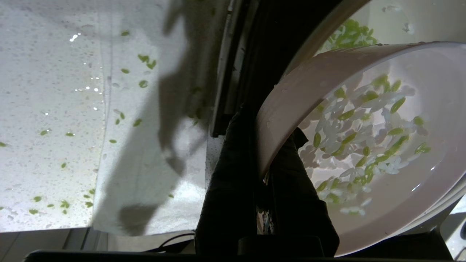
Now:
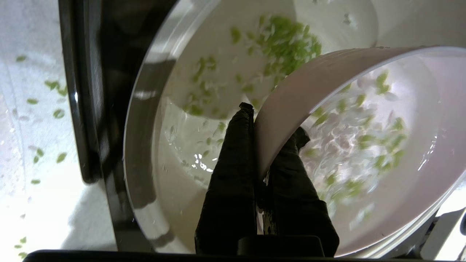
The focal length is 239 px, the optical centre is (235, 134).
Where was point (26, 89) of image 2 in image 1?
[119, 60]
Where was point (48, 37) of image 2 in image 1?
[145, 17]
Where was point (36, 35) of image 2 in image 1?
[137, 15]
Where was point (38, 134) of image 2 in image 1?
[121, 99]
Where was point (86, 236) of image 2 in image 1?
[141, 195]
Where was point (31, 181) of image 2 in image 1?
[107, 140]
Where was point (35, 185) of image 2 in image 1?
[110, 144]
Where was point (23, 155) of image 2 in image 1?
[106, 117]
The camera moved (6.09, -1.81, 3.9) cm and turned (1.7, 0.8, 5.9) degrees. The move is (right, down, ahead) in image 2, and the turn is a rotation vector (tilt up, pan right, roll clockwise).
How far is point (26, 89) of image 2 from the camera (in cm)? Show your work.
Match in image 1: (119, 60)
Lens distortion: small
Corrected for the turn = (119, 60) rotated by (-1.7, -0.8, -5.9) degrees = (109, 80)
Shift in x = 109 - 26 = 83 px
Pixels from centre = 109 - 235 = -126 px
Depth = (focal length × move right - pixels from centre × move ahead) / shift = (239 × 6.09 - (-126) × 3.9) / 83 = (1455.51 - (-491.4)) / 83 = 1946.91 / 83 = 23.5 cm
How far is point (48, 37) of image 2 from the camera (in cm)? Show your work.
Match in image 1: (145, 17)
Lens distortion: small
Corrected for the turn = (145, 17) rotated by (-1.7, -0.8, -5.9) degrees = (131, 35)
Shift in x = 131 - 48 = 83 px
Pixels from centre = 131 - 235 = -104 px
Depth = (focal length × move right - pixels from centre × move ahead) / shift = (239 × 6.09 - (-104) × 3.9) / 83 = (1455.51 - (-405.6)) / 83 = 1861.11 / 83 = 22.4 cm
